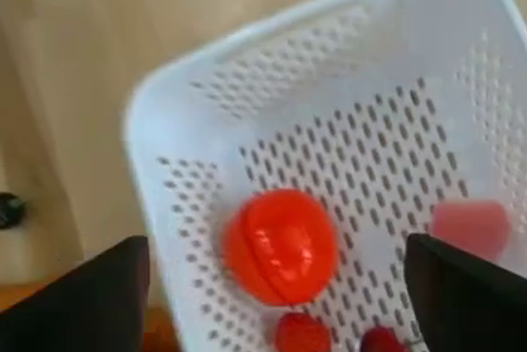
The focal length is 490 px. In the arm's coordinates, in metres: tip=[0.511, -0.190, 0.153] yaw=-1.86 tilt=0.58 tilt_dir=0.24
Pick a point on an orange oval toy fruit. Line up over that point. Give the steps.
Orange oval toy fruit: pixel (282, 235)
Spot straight below the gripper: (350, 244)
Gap right in the image ≈ -0.024 m
Gap up in the image ≈ 0.004 m
Image right, in the arm's axes = (cos(yaw), sin(yaw)) = (cos(-1.86), sin(-1.86)) = (-0.285, -0.958)
Image up, in the arm's axes = (-sin(yaw), cos(yaw)) = (0.958, -0.285)
Move = gap right × image right + gap up × image up = -0.024 × (-0.285, -0.958) + 0.004 × (0.958, -0.285) = (0.011, 0.022) m
New position = tip + move = (0.511, -0.190) + (0.011, 0.022) = (0.522, -0.168) m
Length of the move = √(0.011² + 0.022²) = 0.025 m
Lined up before the move (within 0.02 m)? 0.025 ≥ 0.02, so no
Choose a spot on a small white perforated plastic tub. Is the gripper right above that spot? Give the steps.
Small white perforated plastic tub: pixel (375, 101)
Spot straight below the gripper: (350, 244)
Gap right in the image ≈ 0.015 m
Gap up in the image ≈ 0.072 m
Image right, in the arm's axes = (cos(yaw), sin(yaw)) = (cos(-1.86), sin(-1.86)) = (-0.285, -0.958)
Image up, in the arm's axes = (-sin(yaw), cos(yaw)) = (0.958, -0.285)
Move = gap right × image right + gap up × image up = 0.015 × (-0.285, -0.958) + 0.072 × (0.958, -0.285) = (0.065, -0.035) m
New position = tip + move = (0.511, -0.190) + (0.065, -0.035) = (0.576, -0.225) m
Length of the move = √(0.065² + (-0.035)²) = 0.074 m
Lined up (within 0.02 m)? 0.074 ≥ 0.02, so no
